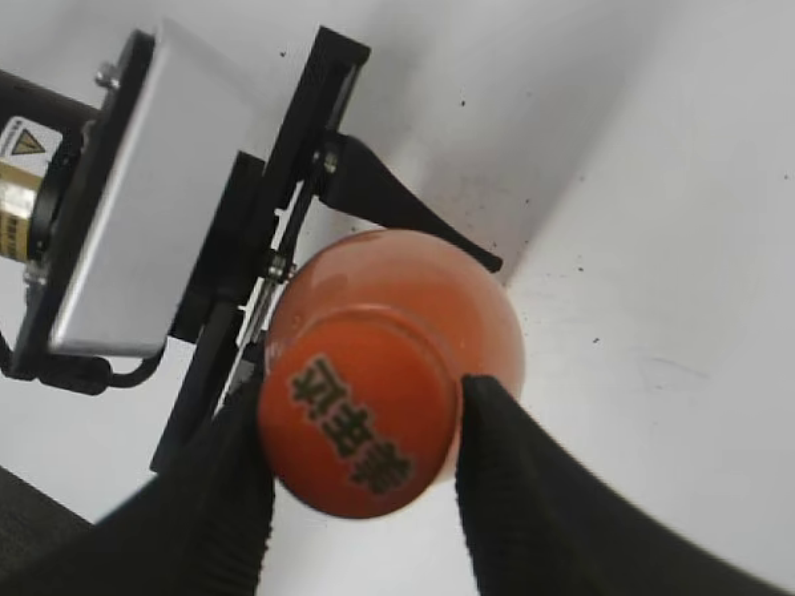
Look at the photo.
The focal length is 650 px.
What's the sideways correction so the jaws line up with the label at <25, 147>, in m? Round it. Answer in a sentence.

The TCP must translate sideways to align with the label at <25, 147>, by 0.09 m left.

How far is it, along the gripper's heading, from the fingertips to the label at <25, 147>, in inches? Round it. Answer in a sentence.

Projected onto the approach axis, the distance from the fingertips to the label at <25, 147> comes to 4 in.

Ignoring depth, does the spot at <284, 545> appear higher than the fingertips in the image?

No.

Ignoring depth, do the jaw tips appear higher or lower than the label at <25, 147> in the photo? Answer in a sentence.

The jaw tips are lower in the photo.

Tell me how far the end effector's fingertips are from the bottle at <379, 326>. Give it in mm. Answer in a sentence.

Measured at the fingertips, my distance to the bottle at <379, 326> is 33 mm.

